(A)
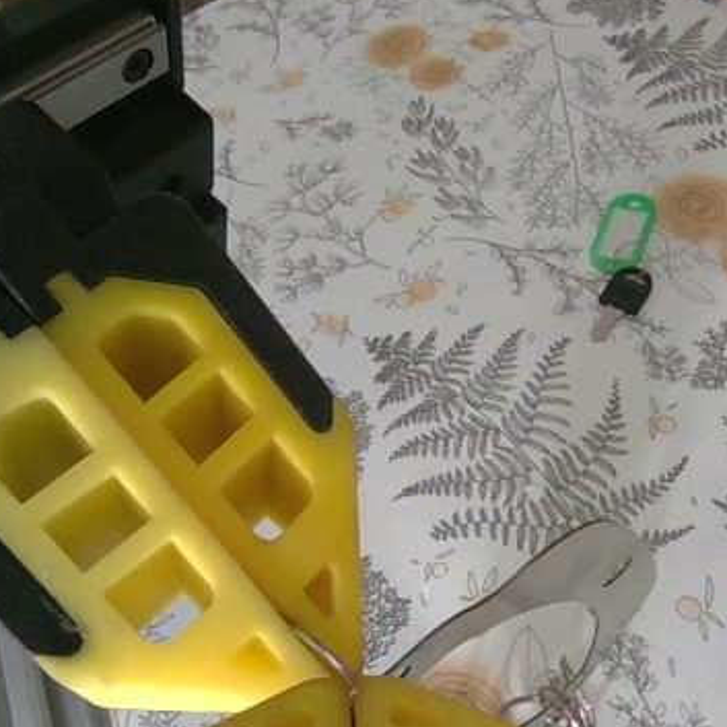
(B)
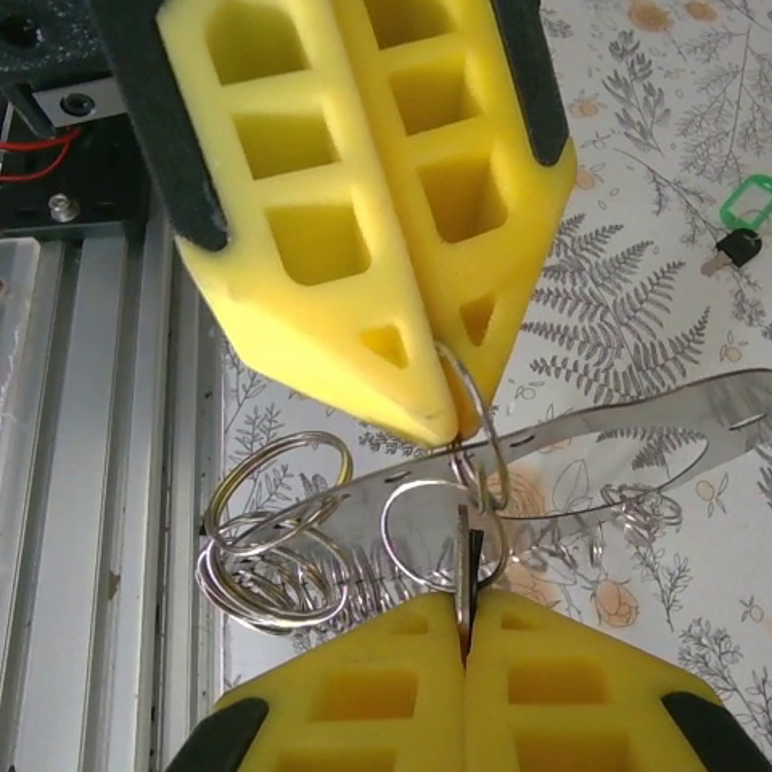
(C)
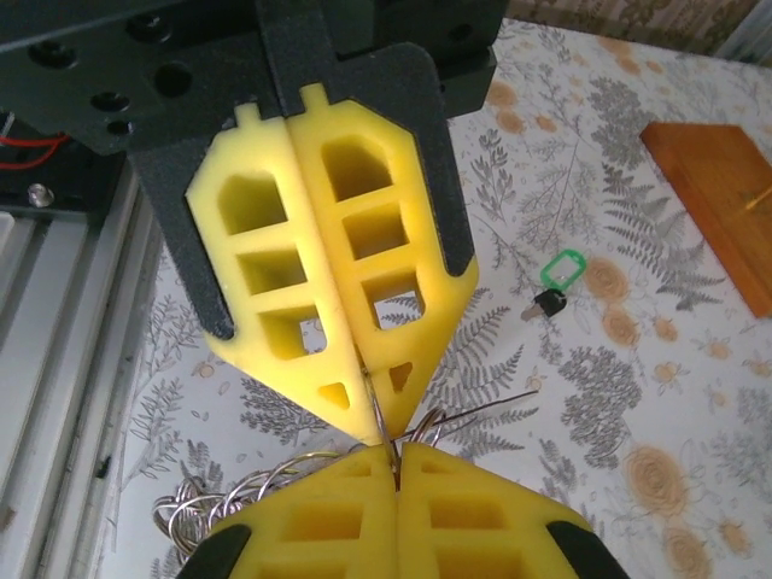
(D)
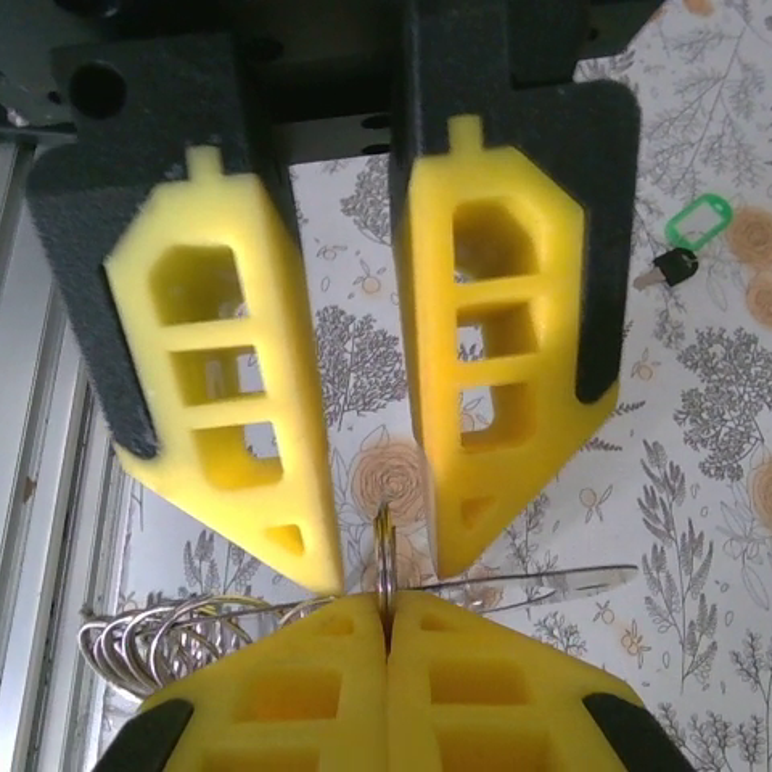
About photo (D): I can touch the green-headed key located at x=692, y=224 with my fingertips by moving 175 mm right, 7 mm up and 280 mm forward.
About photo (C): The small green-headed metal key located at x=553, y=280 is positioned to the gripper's right.
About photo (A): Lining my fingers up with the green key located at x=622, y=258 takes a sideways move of 126 mm right.
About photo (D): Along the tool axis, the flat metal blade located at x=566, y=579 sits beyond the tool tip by 144 mm.
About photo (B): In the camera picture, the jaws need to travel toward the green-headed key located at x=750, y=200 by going up.
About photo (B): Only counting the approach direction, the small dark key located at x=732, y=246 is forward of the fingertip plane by 258 mm.
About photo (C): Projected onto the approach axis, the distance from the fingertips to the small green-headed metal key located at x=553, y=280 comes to 251 mm.
